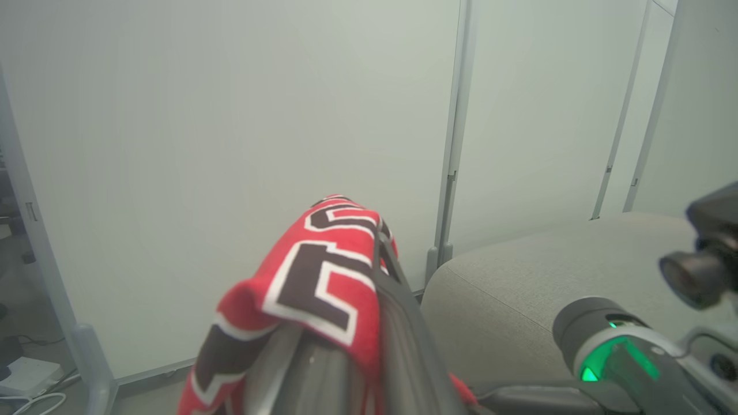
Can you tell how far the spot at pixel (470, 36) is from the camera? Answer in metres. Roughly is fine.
0.76 m

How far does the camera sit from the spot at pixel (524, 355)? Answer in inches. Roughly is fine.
18 in

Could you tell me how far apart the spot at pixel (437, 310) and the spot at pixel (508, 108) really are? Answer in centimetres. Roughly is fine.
69 cm

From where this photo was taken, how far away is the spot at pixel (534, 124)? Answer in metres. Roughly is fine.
1.01 m

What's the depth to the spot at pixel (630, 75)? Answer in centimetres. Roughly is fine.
120 cm

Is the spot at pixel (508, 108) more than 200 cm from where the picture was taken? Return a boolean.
false

